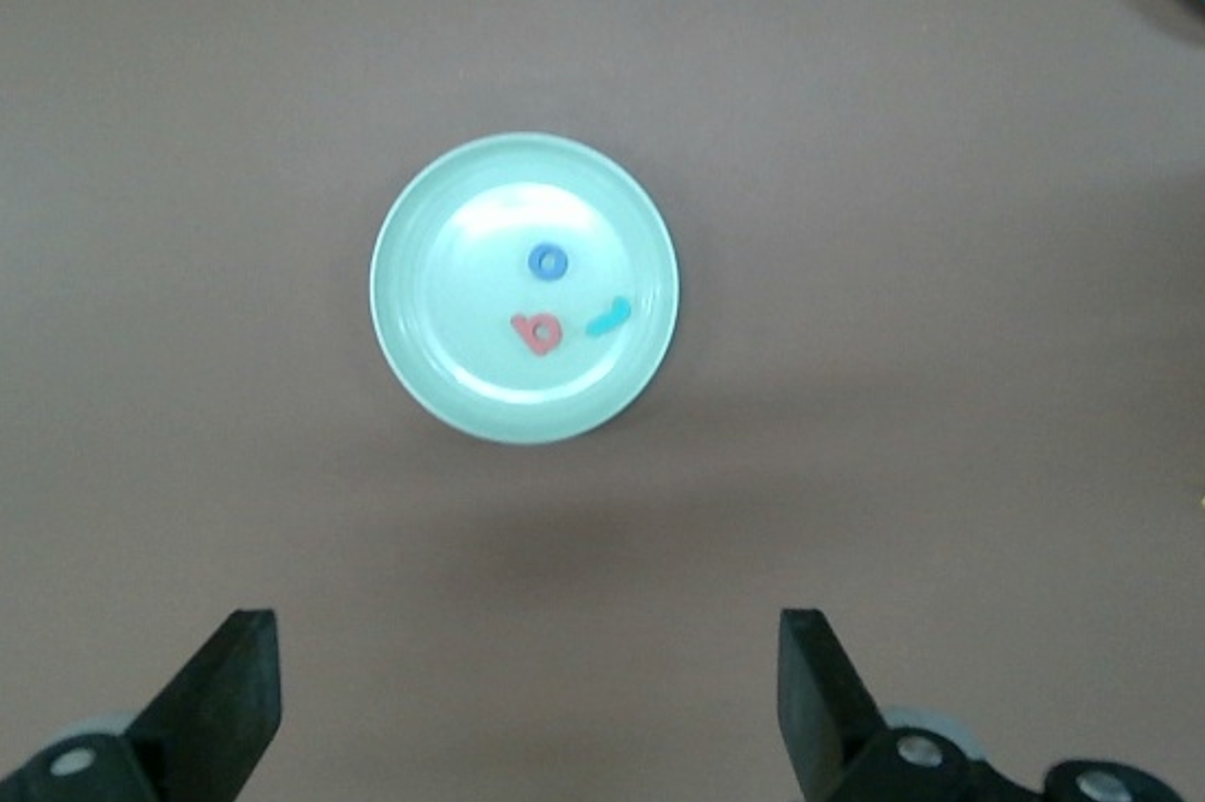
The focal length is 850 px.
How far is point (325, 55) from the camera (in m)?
0.555
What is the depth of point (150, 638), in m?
0.586
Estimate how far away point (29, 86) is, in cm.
56.0
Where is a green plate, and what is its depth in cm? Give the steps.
Pixel: (522, 275)
Edges: (371, 288), (678, 288)
Size in pixels = 678 − 371 = 307 px
Physical size ≈ 19.6 cm
Depth = focal length × physical size / size in pixels = 850 × 19.6 / 307 = 54.3 cm
